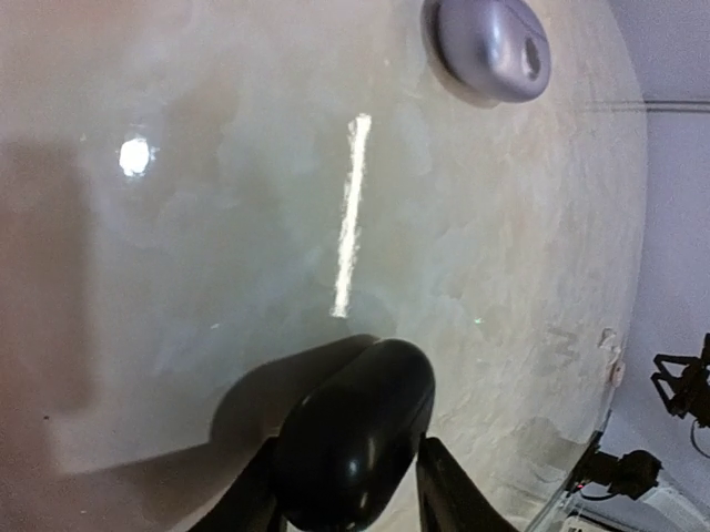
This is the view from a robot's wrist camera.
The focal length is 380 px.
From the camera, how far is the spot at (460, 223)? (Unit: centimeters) About 14.3 centimeters
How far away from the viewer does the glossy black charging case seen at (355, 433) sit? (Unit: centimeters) About 7.2 centimeters
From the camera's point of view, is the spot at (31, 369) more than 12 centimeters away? No
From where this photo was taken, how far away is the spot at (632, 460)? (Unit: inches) About 19.4 inches
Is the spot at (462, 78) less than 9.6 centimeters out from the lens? No
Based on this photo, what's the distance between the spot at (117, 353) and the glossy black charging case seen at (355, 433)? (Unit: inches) About 2.1 inches
